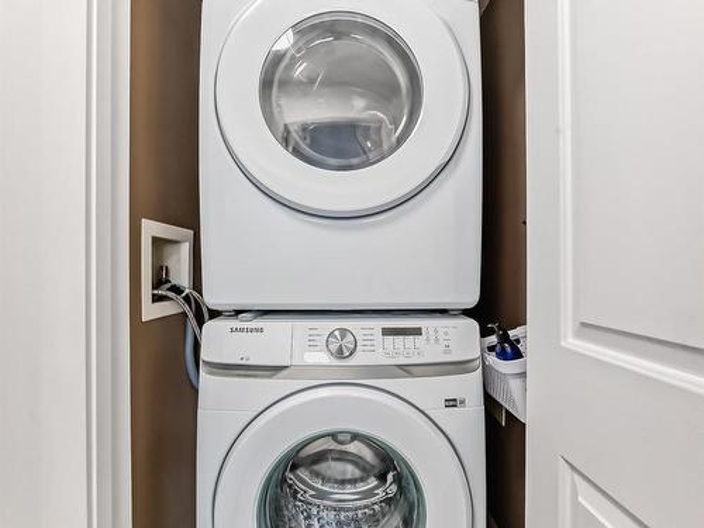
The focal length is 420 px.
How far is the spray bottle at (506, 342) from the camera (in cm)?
88.1
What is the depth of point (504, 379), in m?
0.875
